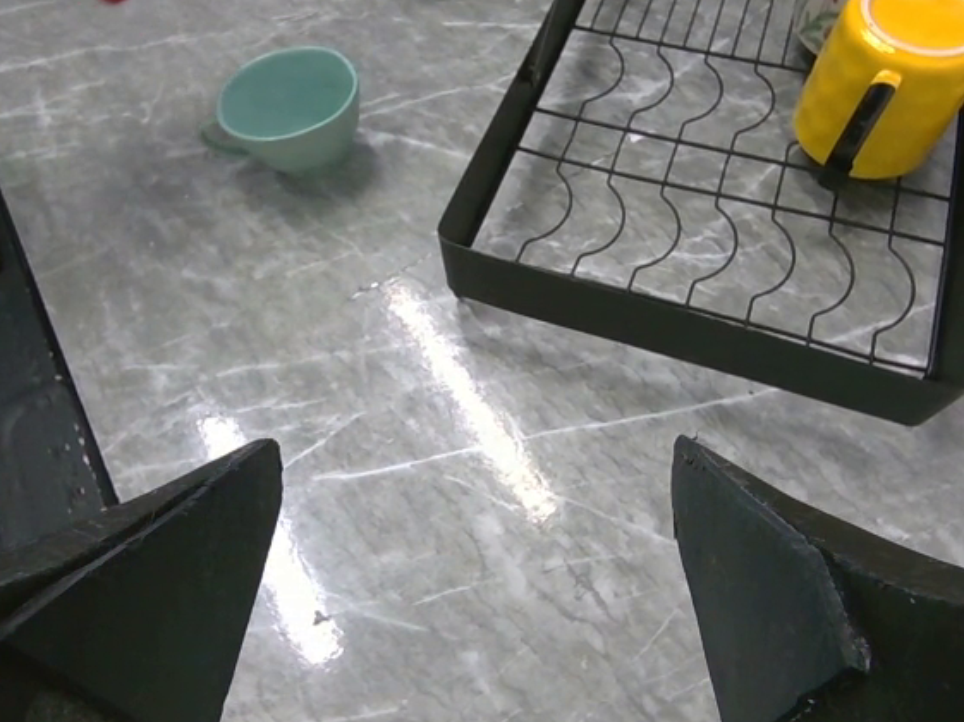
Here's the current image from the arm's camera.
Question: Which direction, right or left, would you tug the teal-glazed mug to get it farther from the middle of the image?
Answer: Left

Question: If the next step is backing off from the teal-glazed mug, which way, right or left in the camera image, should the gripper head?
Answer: Right

